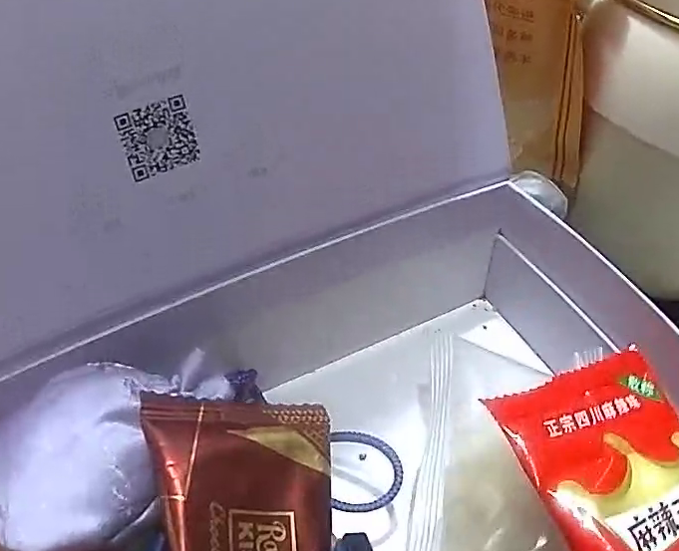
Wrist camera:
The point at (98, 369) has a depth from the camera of 142 mm.
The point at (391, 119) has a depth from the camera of 178 mm.
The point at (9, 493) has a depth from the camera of 112 mm.
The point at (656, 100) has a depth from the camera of 184 mm.
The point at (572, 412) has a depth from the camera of 153 mm.
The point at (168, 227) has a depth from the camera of 157 mm.
